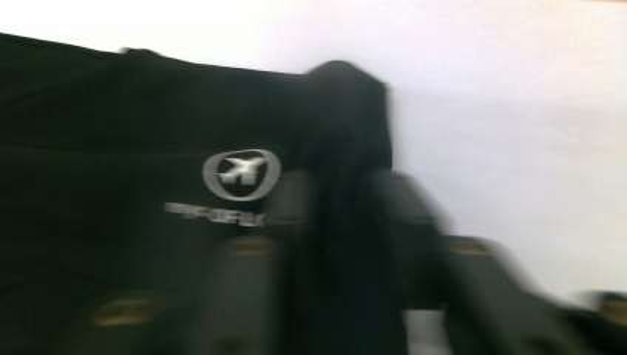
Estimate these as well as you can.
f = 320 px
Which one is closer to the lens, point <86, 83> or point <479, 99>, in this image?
That would be point <479, 99>.

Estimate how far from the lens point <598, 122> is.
Point <598, 122> sits about 13.2 centimetres away.

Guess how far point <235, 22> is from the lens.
Looks like 18.1 centimetres.

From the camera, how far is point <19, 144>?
16.0 centimetres or so.

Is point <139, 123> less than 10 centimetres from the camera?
No

